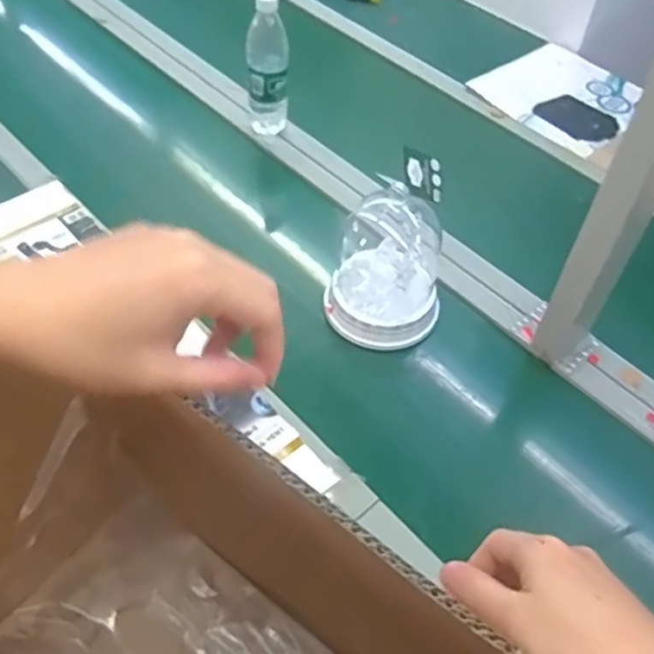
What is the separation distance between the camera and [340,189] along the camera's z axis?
1163 millimetres

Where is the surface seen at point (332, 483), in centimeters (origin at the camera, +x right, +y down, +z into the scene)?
(0.7, 17.4, 74.0)

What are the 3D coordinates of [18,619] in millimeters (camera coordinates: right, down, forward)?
(-260, 247, 572)

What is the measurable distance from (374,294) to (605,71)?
2.843ft

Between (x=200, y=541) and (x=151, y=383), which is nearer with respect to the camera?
(x=151, y=383)

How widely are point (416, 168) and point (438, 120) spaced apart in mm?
721

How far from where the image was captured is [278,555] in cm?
59.7

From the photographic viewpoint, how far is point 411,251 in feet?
2.723

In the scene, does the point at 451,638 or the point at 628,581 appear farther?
the point at 628,581

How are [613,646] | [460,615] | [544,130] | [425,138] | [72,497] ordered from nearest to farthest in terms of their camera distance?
[613,646], [460,615], [72,497], [544,130], [425,138]

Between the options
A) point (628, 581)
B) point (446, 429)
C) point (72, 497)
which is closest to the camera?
point (72, 497)

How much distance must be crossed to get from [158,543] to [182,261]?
1.307 ft

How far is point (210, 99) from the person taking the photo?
131.7cm

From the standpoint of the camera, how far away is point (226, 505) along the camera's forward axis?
0.603 metres

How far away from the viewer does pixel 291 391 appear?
914mm

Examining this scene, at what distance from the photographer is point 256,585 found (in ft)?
1.953

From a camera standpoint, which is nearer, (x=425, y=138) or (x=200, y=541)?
(x=200, y=541)

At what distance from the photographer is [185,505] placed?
1.971ft

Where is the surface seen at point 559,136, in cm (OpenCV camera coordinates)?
(41.8, -34.2, 117.1)

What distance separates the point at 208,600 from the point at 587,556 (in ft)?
1.238

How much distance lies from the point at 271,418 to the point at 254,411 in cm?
2.1

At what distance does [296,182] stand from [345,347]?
0.523 metres

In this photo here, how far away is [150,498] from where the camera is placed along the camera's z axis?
1.958ft
